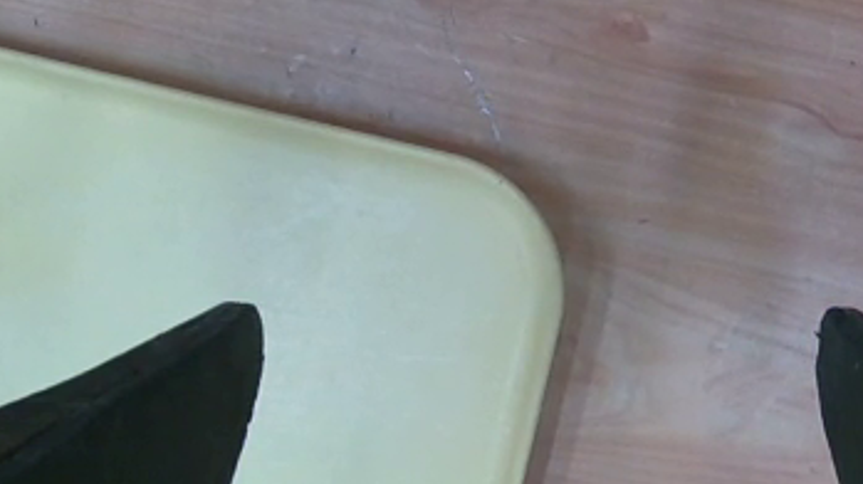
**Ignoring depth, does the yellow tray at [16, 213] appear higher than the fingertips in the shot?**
yes

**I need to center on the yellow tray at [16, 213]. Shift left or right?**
left

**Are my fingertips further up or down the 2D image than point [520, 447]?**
up

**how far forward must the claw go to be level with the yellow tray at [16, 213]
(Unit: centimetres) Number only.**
8.3

